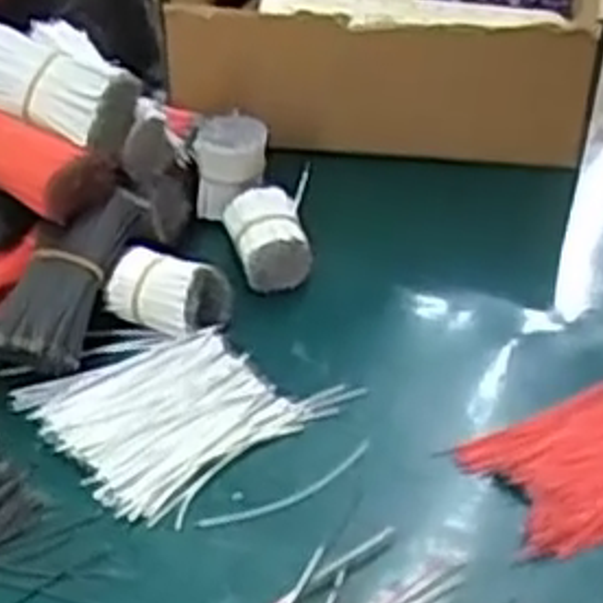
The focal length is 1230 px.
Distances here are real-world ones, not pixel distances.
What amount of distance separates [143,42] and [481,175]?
0.667ft

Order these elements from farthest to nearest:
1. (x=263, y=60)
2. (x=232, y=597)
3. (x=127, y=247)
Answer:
1. (x=263, y=60)
2. (x=127, y=247)
3. (x=232, y=597)

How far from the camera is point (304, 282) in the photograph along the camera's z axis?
573mm

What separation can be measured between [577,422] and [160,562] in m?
0.18

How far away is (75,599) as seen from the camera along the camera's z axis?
0.43 m

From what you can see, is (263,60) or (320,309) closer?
(320,309)

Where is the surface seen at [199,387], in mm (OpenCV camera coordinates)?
(-42, 36, 507)

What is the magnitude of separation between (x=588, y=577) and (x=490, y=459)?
6.4cm

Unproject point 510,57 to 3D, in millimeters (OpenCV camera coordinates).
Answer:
(97, -114, 599)

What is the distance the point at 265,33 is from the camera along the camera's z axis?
61.0 cm

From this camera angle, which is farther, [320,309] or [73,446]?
[320,309]

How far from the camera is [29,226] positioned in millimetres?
536

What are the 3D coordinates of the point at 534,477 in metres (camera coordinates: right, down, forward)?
(0.088, 0.067, 0.476)

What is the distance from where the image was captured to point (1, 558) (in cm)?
44.4

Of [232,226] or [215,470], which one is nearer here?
[215,470]

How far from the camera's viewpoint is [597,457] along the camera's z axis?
48.4 cm

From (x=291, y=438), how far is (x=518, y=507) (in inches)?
3.65

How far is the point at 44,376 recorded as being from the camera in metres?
0.53

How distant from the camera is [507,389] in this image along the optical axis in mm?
523

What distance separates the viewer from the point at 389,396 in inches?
20.57

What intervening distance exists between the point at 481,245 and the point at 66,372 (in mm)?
225

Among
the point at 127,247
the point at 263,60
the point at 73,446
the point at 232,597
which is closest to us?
the point at 232,597
